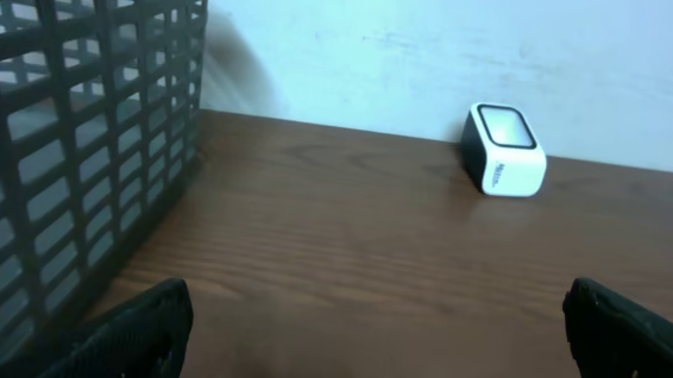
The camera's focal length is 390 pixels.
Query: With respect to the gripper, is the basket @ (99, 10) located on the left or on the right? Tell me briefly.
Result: My answer: left.
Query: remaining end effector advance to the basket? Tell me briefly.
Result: 0.144 metres.
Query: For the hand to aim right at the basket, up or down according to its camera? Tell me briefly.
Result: Head up to aim at the basket.
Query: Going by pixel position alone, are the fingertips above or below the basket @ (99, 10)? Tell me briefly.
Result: In the frame, the fingertips are below the basket @ (99, 10).
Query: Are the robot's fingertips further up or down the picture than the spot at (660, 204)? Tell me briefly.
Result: The robot's fingertips are further down in the picture.
